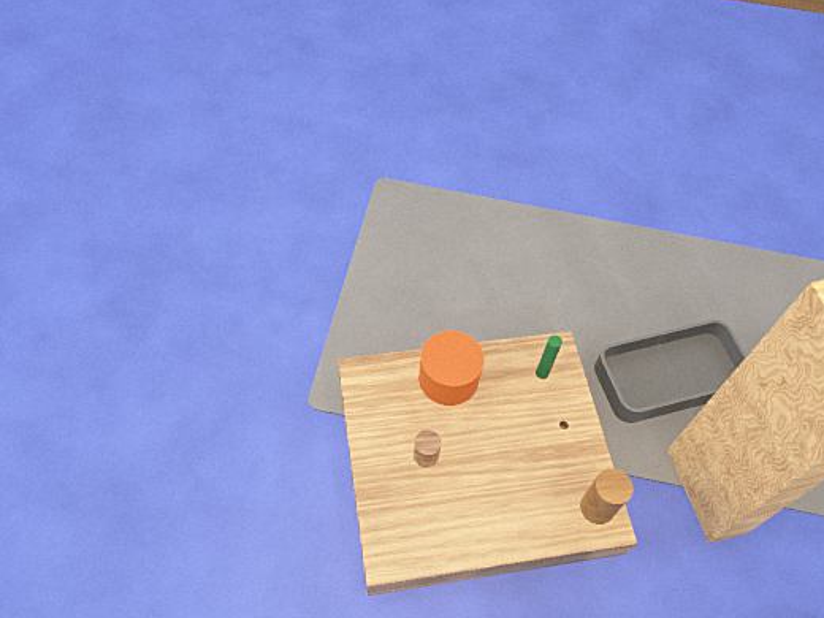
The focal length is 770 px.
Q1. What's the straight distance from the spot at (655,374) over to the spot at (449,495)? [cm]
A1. 21 cm

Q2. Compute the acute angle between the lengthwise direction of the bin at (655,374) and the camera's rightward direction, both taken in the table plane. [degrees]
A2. 16°

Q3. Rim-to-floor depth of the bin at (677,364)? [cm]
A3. 2 cm

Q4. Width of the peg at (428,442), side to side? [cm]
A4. 2 cm

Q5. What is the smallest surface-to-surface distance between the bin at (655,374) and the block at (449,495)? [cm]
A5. 2 cm

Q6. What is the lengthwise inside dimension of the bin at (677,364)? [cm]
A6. 11 cm

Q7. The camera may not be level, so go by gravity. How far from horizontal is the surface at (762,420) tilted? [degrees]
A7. 90°

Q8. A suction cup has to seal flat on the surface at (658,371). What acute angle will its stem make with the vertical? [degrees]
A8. 0°

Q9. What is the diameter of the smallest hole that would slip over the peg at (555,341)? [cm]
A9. 1 cm

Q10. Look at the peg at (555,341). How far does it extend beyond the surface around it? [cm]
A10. 5 cm

